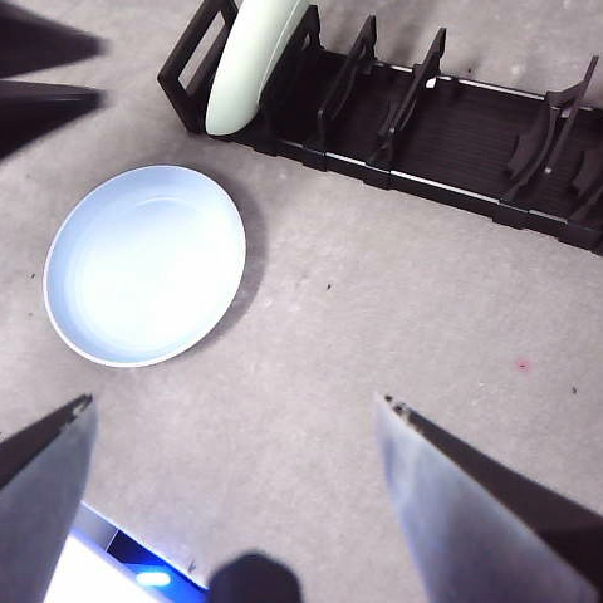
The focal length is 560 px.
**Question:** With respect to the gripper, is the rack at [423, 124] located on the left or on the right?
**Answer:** right

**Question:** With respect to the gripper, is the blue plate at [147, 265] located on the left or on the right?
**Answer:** left

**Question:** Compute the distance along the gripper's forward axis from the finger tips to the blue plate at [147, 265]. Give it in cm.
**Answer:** The blue plate at [147, 265]: 39.8 centimeters.

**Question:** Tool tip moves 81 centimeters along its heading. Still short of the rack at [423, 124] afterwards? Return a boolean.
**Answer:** False

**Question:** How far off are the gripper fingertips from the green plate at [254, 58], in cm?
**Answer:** Approximately 35.1 centimeters.

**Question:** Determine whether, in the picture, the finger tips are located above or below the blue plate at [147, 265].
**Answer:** In the picture, the finger tips are below the blue plate at [147, 265].

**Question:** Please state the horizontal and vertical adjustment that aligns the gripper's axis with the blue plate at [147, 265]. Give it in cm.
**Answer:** It's 9.3 centimeters left and 9.2 centimeters down in the gripper's frame.

